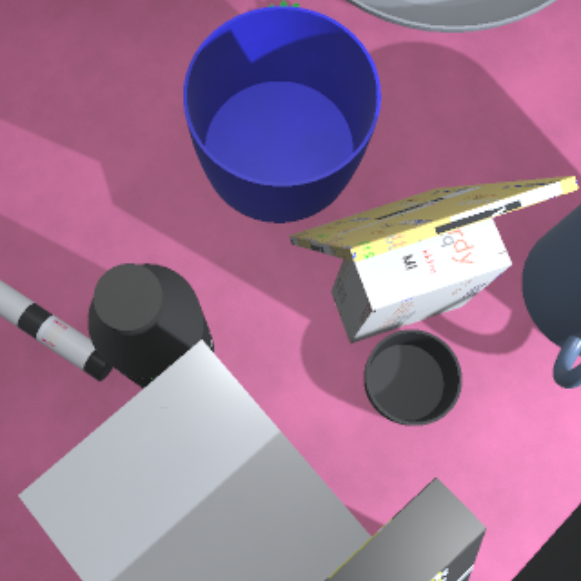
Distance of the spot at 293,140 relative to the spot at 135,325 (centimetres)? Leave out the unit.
23

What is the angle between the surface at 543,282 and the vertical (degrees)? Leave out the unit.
0

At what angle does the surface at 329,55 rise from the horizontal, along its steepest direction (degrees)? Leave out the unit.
87

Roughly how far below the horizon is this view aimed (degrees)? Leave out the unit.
77

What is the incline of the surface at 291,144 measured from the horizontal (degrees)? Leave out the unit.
0

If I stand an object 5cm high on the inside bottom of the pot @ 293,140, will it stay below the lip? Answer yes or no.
yes

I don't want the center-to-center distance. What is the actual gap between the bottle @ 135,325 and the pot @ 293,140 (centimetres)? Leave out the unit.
7

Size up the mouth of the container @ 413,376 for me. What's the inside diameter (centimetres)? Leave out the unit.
5

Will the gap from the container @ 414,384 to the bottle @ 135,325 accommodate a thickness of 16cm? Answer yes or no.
no

